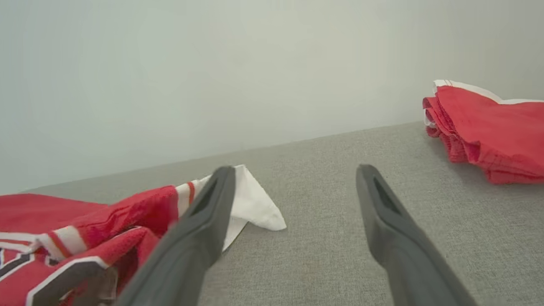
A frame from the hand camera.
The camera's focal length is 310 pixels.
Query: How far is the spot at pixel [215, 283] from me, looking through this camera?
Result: Around 8.9 inches
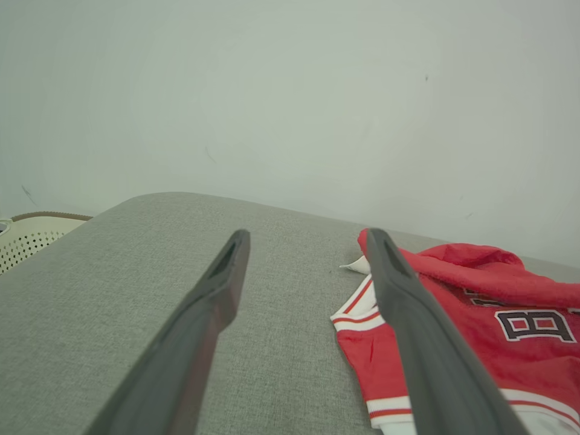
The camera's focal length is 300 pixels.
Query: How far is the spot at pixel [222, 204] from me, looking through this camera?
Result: Around 17.5 inches
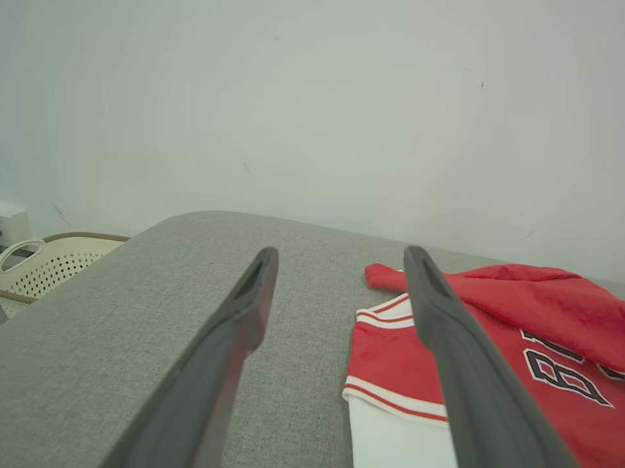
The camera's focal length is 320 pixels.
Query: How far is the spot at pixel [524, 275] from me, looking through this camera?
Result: Around 12.1 inches
